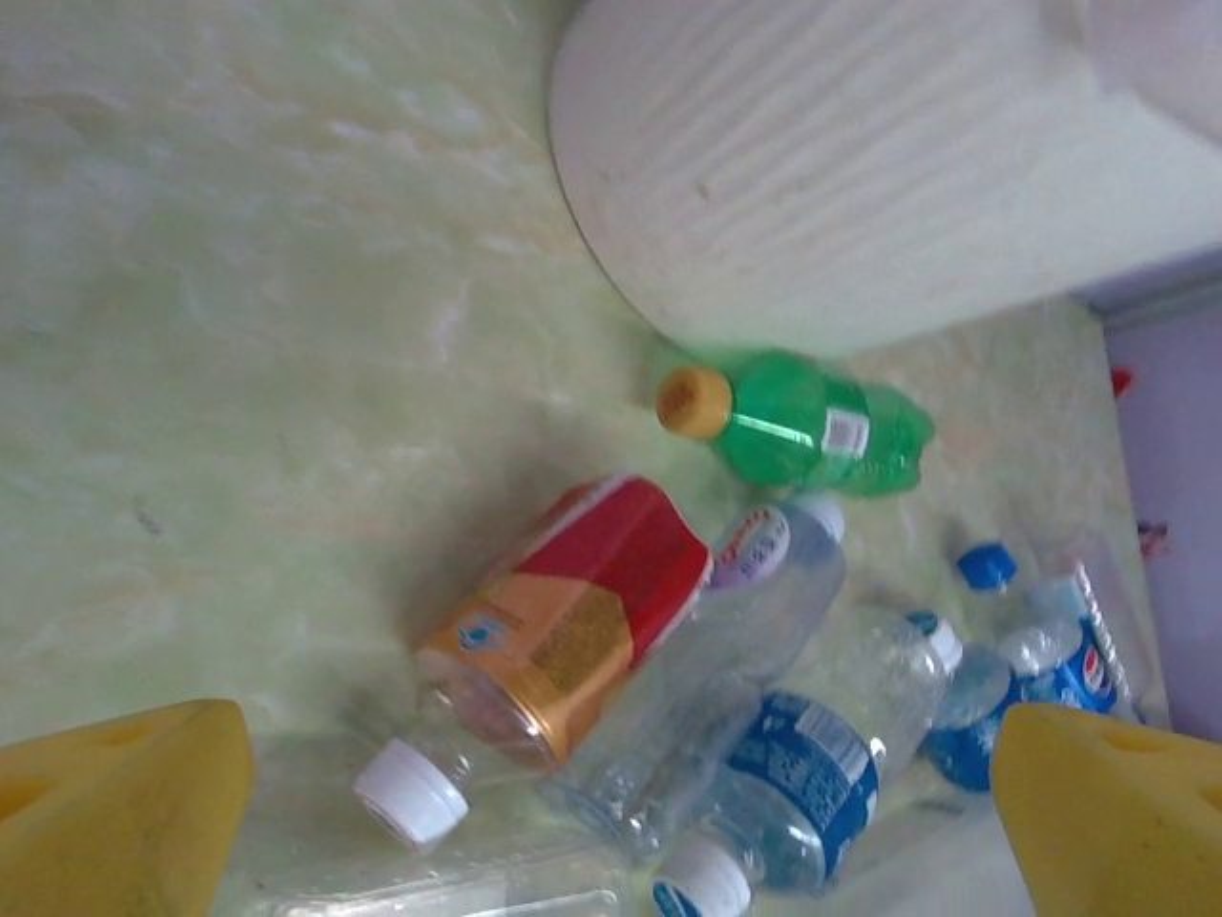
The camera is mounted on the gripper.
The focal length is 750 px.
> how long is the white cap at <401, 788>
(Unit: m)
0.028 m
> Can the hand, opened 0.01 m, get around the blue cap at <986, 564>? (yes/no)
no
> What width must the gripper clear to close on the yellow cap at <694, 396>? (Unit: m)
0.032 m
